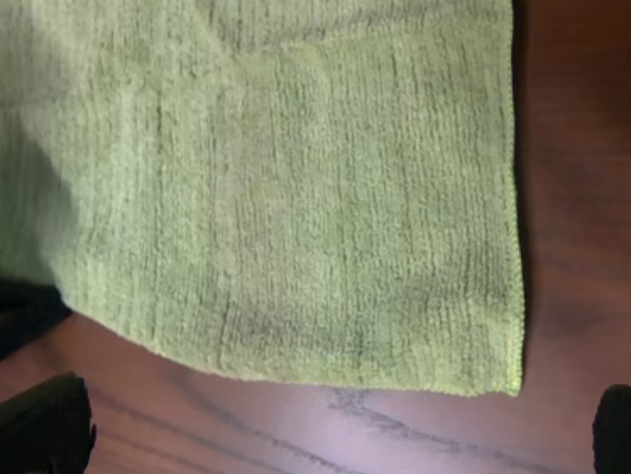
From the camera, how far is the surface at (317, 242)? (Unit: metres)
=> 0.245 m.
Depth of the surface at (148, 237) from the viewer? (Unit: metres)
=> 0.285 m.
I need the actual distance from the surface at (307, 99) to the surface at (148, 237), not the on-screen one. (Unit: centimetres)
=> 11.0 cm.
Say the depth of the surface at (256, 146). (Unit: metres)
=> 0.259 m.
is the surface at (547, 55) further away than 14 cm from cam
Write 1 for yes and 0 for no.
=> 1
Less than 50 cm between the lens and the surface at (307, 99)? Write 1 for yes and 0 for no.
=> 1
